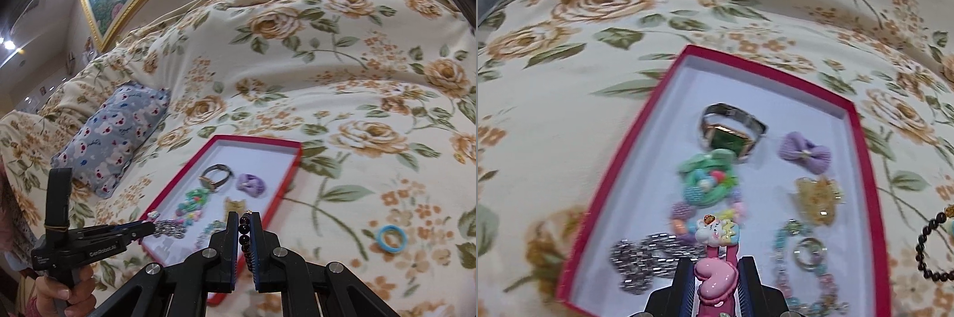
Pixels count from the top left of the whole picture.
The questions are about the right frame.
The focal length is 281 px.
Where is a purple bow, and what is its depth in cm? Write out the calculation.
Location: (804, 151)
Endpoints: (782, 141), (830, 164)
Size in the image = sqrt((830 - 782)**2 + (164 - 141)**2) = 53 px
Real size ~ 5.1 cm
Distance from the camera = focal length * real size / size in the image = 281 * 5.1 / 53 = 27.0 cm
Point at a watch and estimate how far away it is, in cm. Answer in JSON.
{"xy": [732, 132], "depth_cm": 22.6}
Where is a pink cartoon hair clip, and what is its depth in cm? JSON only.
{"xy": [715, 292], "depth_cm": 11.7}
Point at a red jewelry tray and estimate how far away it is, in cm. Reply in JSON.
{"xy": [867, 175], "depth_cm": 24.5}
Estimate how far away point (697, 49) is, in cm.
29.5
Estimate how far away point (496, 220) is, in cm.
18.3
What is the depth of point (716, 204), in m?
0.21
